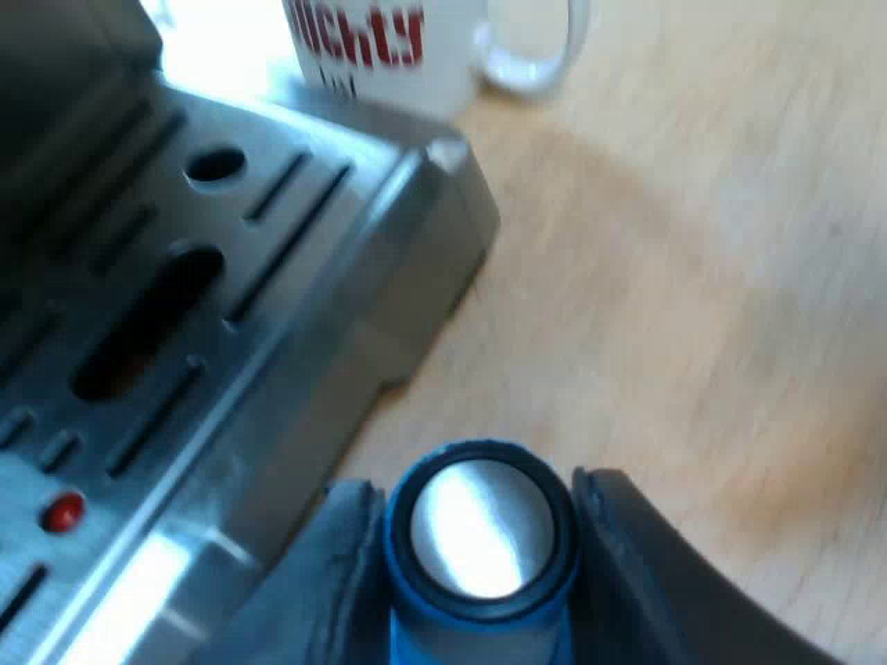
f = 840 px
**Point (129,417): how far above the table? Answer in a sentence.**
It's 5.7 centimetres up.

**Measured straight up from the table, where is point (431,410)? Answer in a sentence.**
Its height is 0.0 centimetres.

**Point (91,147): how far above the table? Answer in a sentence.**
Its height is 5.6 centimetres.

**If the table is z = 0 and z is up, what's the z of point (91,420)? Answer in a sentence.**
It's 5.6 centimetres up.

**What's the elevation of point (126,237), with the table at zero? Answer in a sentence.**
Its height is 5.6 centimetres.

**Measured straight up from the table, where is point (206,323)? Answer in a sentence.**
It's 5.7 centimetres up.

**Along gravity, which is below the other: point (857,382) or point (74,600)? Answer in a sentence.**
It's point (857,382).

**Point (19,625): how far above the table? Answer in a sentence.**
Its height is 5.7 centimetres.

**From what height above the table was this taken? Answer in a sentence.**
The camera is at 23.5 centimetres.

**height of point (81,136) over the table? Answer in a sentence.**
It's 5.6 centimetres up.

